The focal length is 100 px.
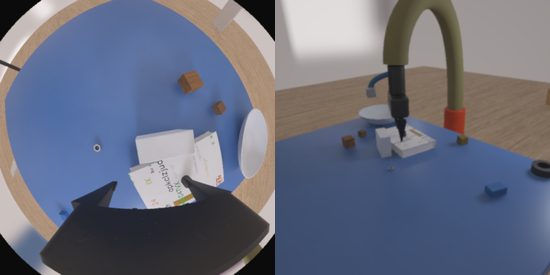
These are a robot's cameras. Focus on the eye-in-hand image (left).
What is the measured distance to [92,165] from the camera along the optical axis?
18.5 centimetres

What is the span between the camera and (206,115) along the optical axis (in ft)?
0.566

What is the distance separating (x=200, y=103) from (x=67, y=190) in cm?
35.9

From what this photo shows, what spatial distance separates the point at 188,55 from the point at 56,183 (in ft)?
1.452

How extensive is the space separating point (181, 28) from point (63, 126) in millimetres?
396

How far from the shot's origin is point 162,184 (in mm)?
159

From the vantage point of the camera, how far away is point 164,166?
157 millimetres

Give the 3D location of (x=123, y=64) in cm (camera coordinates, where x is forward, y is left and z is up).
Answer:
(16.8, 2.8, 14.4)

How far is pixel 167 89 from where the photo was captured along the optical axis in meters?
0.171

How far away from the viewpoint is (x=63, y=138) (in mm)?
182

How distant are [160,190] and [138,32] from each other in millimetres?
346

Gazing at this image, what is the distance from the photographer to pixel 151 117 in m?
0.176

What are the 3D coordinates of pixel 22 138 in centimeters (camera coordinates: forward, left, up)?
(18.7, 37.8, -0.2)

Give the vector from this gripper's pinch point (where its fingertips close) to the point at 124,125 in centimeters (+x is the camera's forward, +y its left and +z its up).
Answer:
(5.5, 4.0, 7.7)

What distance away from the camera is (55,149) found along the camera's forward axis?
0.606 feet

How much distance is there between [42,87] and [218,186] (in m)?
0.527

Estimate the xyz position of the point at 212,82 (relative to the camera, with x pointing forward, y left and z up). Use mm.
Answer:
(166, -166, 123)

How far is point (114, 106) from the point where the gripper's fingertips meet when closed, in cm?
13.6

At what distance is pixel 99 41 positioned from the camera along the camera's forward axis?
16.3 cm

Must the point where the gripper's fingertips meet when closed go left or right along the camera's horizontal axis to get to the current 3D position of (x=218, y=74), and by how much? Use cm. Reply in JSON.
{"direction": "right", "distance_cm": 17.8}

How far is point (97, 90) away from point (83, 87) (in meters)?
0.036
